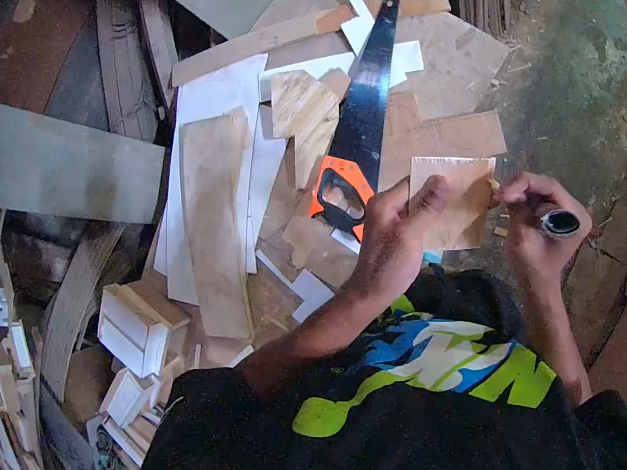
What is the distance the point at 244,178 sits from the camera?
69.6cm

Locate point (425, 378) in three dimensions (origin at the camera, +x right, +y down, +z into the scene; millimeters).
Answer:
(94, 132, 277)

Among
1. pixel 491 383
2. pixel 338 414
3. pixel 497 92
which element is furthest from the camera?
pixel 497 92

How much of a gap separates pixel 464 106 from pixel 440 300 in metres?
0.40

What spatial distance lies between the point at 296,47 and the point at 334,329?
0.59 meters

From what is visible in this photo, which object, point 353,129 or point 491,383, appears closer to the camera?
point 491,383

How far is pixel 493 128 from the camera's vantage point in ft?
1.83

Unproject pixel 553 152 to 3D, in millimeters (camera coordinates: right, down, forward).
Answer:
(988, -343, 1143)

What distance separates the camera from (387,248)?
26.0 centimetres

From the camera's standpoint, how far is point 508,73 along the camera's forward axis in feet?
3.85

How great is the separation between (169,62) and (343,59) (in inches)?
17.28

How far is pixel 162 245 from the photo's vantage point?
2.525 ft

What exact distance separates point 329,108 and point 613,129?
1345 millimetres

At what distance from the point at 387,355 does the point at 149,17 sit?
0.84 meters

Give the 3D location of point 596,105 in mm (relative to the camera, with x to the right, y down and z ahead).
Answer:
(1211, -569, 1041)

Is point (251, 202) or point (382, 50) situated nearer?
point (382, 50)

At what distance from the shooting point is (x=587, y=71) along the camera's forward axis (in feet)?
3.39

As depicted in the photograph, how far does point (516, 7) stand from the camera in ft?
3.58

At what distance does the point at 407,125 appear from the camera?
1.999 ft

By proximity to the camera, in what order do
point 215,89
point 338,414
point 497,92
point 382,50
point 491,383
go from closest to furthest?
point 338,414
point 491,383
point 382,50
point 215,89
point 497,92

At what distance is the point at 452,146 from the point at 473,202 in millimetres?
369

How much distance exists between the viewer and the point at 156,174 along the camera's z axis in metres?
0.85

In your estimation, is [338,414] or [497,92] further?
[497,92]
